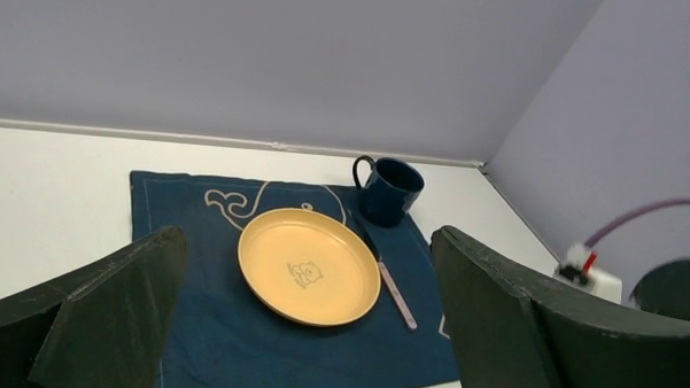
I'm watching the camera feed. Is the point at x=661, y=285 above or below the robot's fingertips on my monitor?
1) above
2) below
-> 2)
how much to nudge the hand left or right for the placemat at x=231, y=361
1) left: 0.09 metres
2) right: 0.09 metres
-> 1)
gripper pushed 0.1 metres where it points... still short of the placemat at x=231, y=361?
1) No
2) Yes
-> 1)
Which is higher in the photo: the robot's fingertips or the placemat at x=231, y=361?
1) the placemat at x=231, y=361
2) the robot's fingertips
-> 2)
